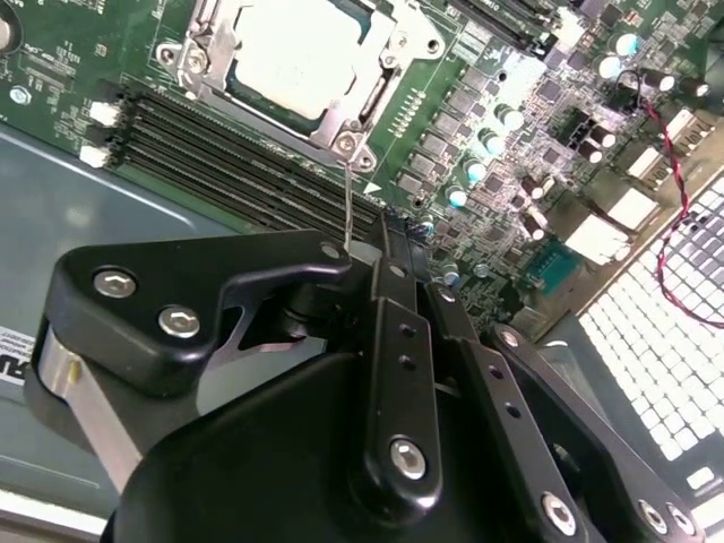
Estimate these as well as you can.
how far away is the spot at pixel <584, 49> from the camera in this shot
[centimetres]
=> roughly 18.1 centimetres
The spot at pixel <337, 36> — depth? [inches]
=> roughly 6.8 inches
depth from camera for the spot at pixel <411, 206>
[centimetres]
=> roughly 21.9 centimetres
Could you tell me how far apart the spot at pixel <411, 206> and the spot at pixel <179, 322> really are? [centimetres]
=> roughly 16.2 centimetres
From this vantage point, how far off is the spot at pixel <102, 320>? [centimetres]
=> roughly 6.6 centimetres
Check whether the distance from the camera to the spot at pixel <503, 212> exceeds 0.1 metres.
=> yes
